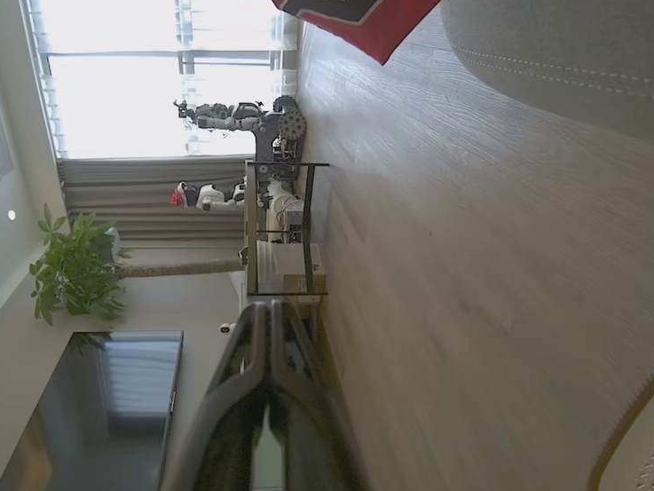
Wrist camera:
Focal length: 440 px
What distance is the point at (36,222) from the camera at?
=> Maybe 3.68 m.
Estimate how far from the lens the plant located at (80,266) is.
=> 3.43 m or so.
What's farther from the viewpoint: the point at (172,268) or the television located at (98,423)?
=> I think the point at (172,268).
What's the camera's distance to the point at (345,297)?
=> Roughly 2.05 m from the viewpoint.
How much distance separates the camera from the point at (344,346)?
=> I'd say 2.06 m.
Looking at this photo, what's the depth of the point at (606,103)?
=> Maybe 0.24 m.
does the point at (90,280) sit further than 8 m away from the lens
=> no
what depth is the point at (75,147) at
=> The camera is 3.65 m from the point at (75,147).
